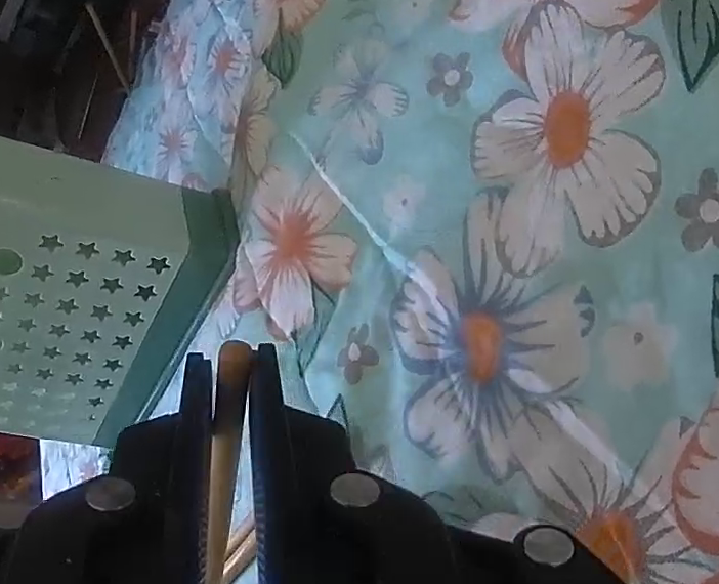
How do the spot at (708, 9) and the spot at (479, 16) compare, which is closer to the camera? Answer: The spot at (708, 9)
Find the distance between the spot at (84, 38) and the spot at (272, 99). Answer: 57.4 centimeters
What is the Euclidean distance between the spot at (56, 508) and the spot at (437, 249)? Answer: 13.3 centimeters
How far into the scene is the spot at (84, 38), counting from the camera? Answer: 68.4 centimeters
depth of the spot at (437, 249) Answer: 18.3 centimeters
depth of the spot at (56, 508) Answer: 7.2 centimeters
